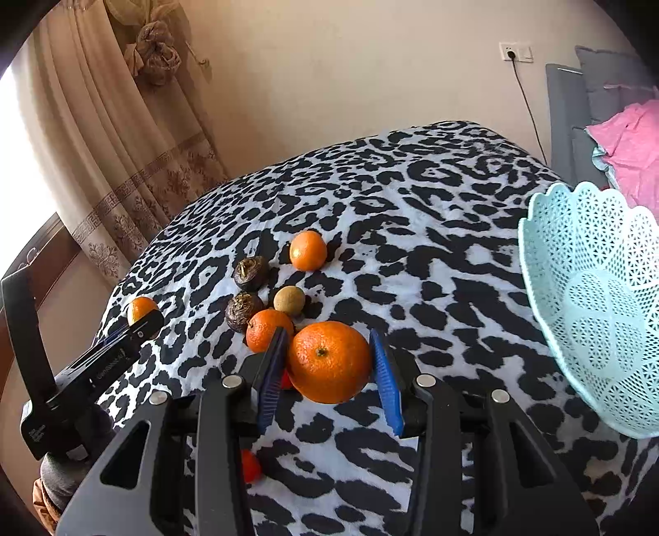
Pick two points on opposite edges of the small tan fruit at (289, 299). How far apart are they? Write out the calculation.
Physical span ~ 2.5 cm
Endpoints: (276, 293), (303, 305)
Apparent span = sqrt((303 - 276)**2 + (305 - 293)**2) = 30 px
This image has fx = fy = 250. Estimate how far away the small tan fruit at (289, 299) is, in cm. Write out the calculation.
Depth = focal length * physical span / apparent span = 250 * 2.5 / 30 = 20.8 cm
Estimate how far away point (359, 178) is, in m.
0.347
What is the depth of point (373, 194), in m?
0.300
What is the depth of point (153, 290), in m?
0.315
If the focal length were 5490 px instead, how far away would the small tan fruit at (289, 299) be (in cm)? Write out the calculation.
Depth = focal length * physical span / apparent span = 5490 * 2.5 / 30 = 457.5 cm
